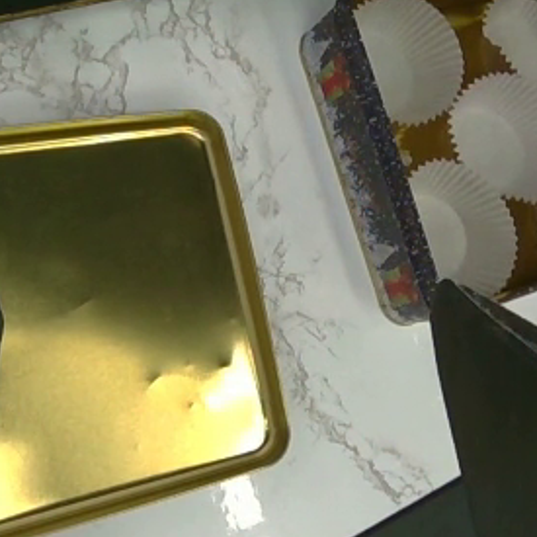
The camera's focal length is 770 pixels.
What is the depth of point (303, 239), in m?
0.40
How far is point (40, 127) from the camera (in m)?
0.35
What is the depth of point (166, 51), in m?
0.40
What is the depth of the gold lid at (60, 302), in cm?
34.3
